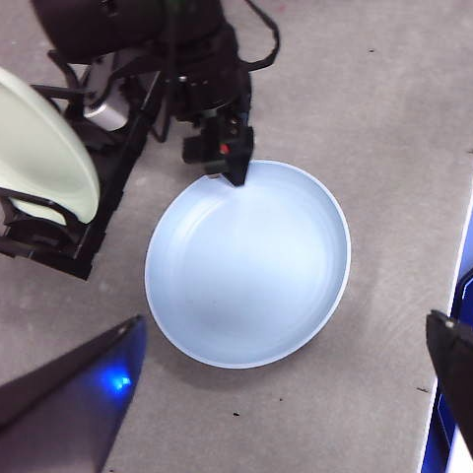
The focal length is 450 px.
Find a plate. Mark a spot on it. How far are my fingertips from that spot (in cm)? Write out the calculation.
Where the fingertips would meet: at (287, 327), depth ~ 13.3 cm
Plate: at (247, 268), depth ~ 43.3 cm
Ahead = object depth - fingertip depth = 43.3 - 13.3 = 30.0 cm
Right of the fingertips ~ -3.8 cm
Down from the fingertips ~ 0.4 cm
Total distance = sqrt(ahead**2 + right**2 + down**2) = sqrt(30.0**2 + (-3.8)**2 + 0.4**2) = 30.2 cm
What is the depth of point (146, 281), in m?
0.432
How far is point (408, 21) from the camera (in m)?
0.482
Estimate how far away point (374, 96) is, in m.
0.460
